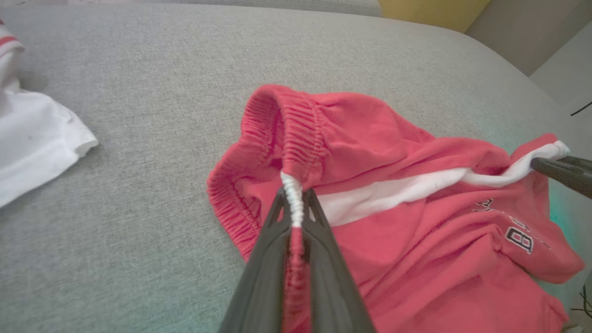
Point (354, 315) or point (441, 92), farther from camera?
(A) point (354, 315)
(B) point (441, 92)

B

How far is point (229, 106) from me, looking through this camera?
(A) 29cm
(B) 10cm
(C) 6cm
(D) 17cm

D

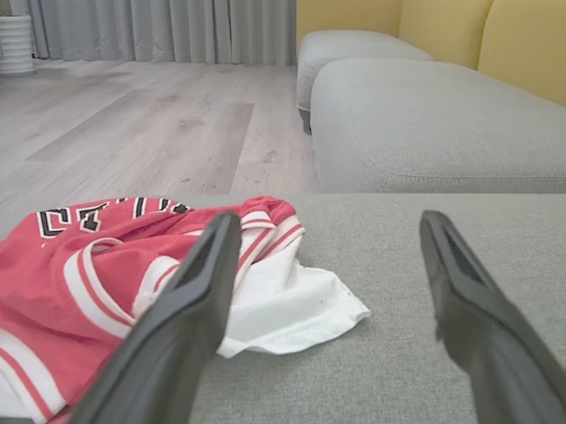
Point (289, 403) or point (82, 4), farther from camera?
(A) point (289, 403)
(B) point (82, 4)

B

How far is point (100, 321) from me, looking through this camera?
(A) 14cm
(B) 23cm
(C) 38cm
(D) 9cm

B

